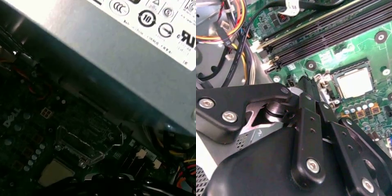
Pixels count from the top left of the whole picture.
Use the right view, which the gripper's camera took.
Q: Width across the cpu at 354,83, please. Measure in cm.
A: About 3.5 cm.
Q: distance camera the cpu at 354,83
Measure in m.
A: About 0.182 m.
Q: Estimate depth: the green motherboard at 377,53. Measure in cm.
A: About 16.9 cm.
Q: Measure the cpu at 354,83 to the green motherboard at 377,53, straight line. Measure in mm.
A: About 38 mm.
